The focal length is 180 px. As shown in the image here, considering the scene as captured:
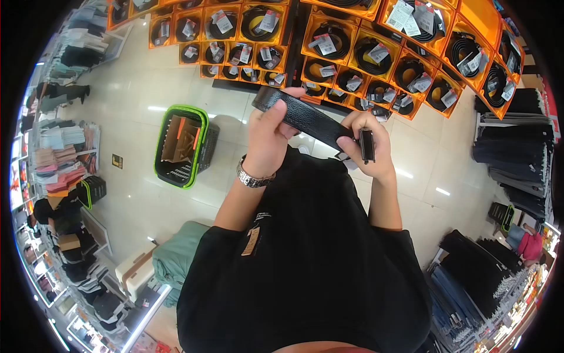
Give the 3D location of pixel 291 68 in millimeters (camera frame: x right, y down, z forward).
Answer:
(15, -706, 952)

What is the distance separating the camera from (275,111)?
0.20 meters

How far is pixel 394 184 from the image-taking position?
0.29m

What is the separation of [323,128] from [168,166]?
1.32m

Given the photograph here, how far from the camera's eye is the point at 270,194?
1.189ft

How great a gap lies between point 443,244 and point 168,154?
292.4cm

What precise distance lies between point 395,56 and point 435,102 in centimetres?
23.1

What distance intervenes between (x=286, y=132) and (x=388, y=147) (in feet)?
0.49

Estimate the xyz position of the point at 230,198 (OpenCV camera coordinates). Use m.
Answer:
(-0.107, 0.027, 0.324)

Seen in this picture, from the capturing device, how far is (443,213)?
1461 mm

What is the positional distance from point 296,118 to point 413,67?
1.847ft

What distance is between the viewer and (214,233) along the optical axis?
13.35 inches

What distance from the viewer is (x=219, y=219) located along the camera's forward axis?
1.164ft

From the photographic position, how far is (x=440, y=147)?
126.3 centimetres

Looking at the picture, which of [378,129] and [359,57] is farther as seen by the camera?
[359,57]

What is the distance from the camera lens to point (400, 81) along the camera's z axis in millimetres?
451

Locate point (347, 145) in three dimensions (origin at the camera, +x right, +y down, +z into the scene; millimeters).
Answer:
(80, -52, 235)

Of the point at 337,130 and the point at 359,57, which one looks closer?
the point at 337,130

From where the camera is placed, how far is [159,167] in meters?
1.05

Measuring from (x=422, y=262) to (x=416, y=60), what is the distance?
2.32 metres
